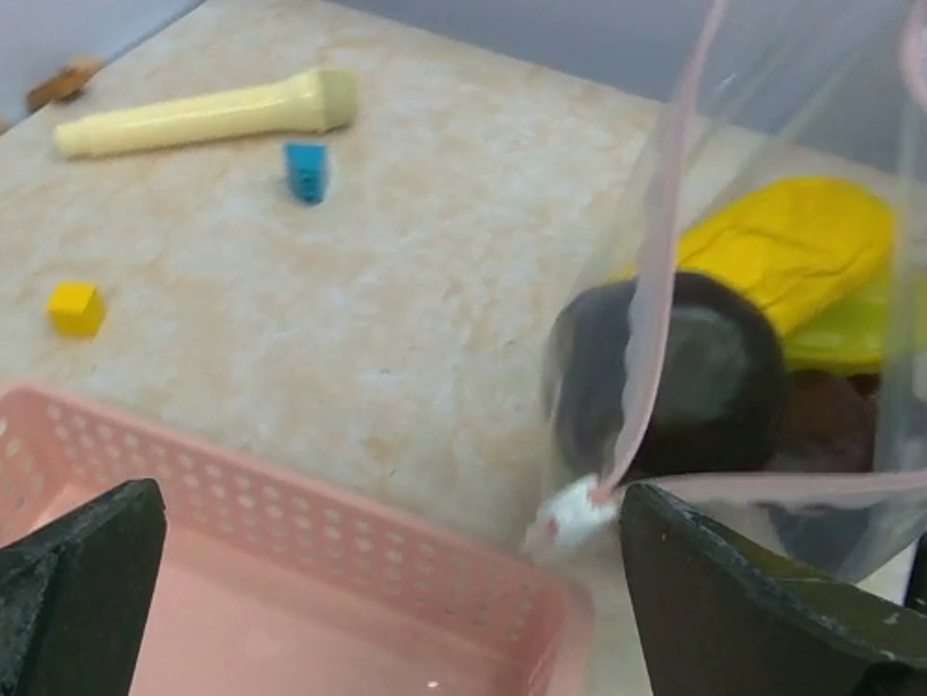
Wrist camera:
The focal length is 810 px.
the bag at <829, 343> depth along approach from the gripper tips - 10.3 centimeters
required lateral move for the bag at <829, 343> - Right
the basket at <363, 661> distance (gripper tips) - 25.7 centimeters
